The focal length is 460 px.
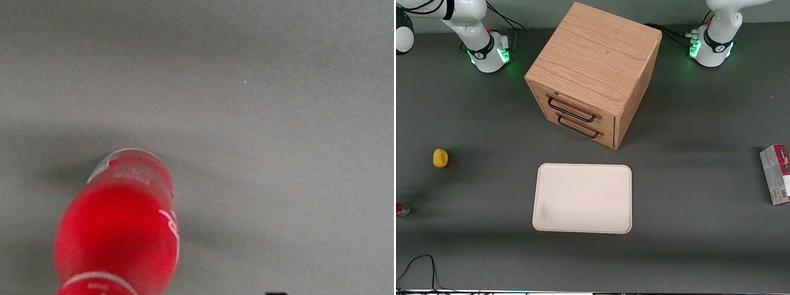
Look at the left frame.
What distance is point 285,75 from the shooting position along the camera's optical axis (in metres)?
0.291

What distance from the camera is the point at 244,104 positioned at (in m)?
0.291

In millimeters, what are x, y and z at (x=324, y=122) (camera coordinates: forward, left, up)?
(297, -79, 16)

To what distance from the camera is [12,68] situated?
0.274m

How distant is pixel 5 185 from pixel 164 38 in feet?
0.448

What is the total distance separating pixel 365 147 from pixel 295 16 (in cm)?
9.4

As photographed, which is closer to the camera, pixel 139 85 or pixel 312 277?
pixel 139 85

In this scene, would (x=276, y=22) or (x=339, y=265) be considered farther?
(x=339, y=265)

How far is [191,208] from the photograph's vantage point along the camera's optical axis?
297 mm

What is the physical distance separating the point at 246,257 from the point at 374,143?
109 mm

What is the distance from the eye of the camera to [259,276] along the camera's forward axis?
308mm

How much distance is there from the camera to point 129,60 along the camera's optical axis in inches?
11.03

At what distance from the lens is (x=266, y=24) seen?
0.285 meters

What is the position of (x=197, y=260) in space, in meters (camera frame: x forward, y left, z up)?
(0.302, 0.000, -0.074)

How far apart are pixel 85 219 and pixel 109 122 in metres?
0.128

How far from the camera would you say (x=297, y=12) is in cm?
28.6

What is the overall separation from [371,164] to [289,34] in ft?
0.322

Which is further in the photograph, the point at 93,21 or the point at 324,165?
the point at 324,165

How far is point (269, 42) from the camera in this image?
0.942ft

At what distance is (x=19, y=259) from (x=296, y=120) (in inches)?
7.84

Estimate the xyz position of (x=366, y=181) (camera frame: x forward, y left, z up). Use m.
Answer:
(0.305, -0.108, -0.022)
